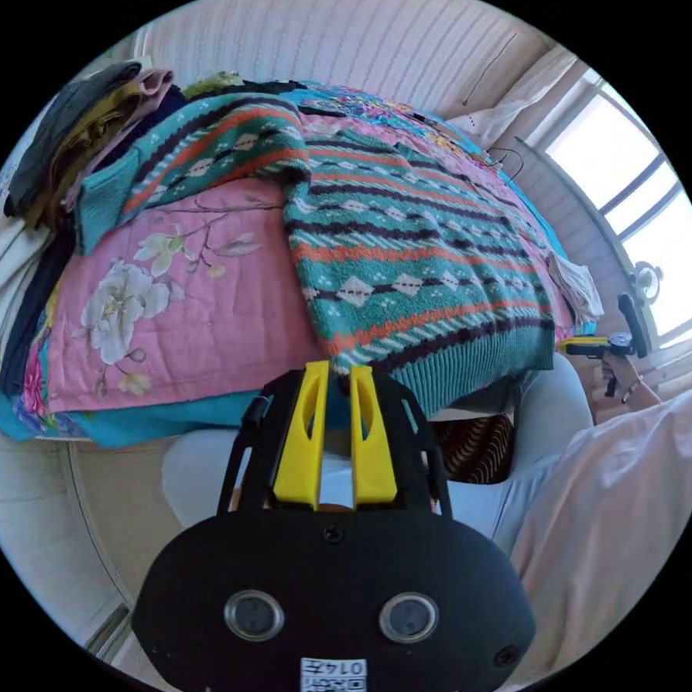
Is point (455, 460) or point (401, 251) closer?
point (401, 251)

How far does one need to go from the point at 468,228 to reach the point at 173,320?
59.5cm

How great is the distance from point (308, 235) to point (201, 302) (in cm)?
16.3

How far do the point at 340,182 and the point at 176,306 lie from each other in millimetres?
344

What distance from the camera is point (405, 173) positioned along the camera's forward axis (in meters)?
0.428

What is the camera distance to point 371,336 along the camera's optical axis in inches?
10.62

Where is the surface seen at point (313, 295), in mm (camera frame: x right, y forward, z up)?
(-38, 256, 61)

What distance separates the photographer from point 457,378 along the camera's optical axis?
328 millimetres

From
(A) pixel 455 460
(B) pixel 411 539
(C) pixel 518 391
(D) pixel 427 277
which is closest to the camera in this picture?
(B) pixel 411 539

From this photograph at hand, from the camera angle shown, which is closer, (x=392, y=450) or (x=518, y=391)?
(x=392, y=450)

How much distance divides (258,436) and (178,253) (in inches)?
11.86

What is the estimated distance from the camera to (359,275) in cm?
28.2

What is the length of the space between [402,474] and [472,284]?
15.39 inches

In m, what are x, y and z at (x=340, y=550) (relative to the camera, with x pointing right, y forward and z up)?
(-0.001, 0.038, -0.049)

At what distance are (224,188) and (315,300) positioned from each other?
27.9 centimetres

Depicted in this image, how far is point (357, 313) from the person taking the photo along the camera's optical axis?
27.0 cm

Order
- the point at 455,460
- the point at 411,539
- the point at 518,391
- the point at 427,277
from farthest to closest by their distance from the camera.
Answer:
the point at 518,391 > the point at 455,460 > the point at 427,277 > the point at 411,539

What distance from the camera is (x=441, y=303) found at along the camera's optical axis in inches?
12.36

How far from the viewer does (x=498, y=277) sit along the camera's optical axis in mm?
387

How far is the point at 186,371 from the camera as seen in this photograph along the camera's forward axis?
211mm

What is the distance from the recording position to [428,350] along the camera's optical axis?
0.967ft

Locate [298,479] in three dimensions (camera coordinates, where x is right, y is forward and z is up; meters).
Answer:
(-0.015, 0.061, -0.043)
